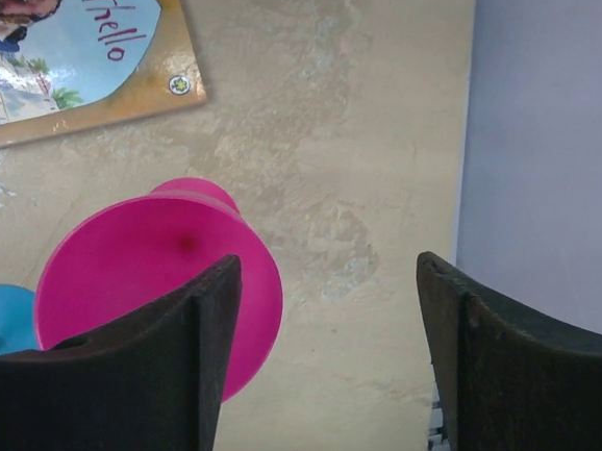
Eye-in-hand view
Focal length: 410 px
Prompt: Is the Euclidean distance from the gripper fingertips to the pink bowl at (120, 269) greater than 60 mm? (Y/N)
Response: Y

Prompt: To keep away from the book at (92, 50), should the gripper head left or head right?
Response: right

Prompt: Which vertical direction in the frame gets the pink bowl at (120, 269) over to the book at (92, 50)?
Response: up

Prompt: Hey, if I nudge the gripper 70 mm forward, are the fingertips going to end up short of the book at (92, 50)? (Y/N)
Response: Y

